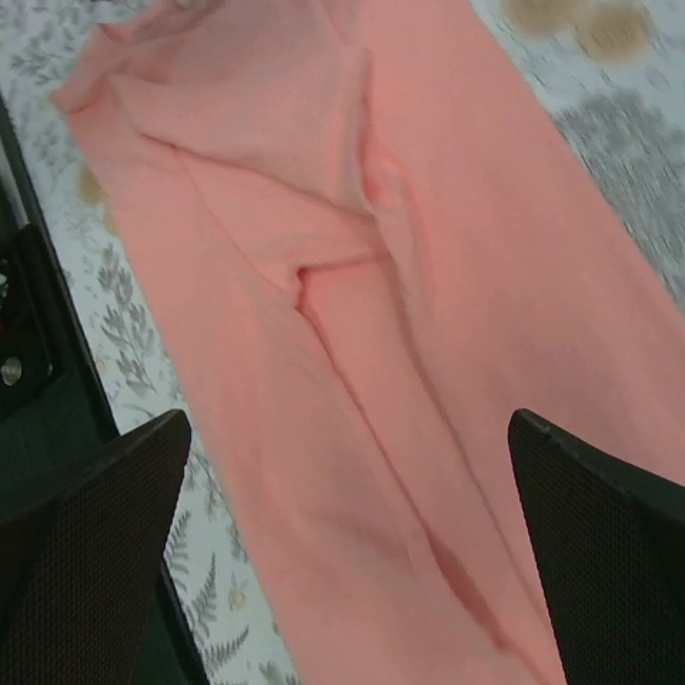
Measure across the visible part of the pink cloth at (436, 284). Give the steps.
Actual size: about 24.3 cm
Edge pixels: (202, 439), (591, 183)
Size in the image = sqrt((591 - 202)^2 + (439 - 183)^2) = 466 px
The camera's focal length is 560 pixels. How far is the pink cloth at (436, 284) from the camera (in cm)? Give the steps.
Distance = focal length * actual size / size in the image = 560 * 24.3 / 466 = 29.2 cm
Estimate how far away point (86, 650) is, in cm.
9.2
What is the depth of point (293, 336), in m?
0.308
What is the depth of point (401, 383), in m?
0.278
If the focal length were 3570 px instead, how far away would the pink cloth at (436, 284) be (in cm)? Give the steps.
Distance = focal length * actual size / size in the image = 3570 * 24.3 / 466 = 186.2 cm
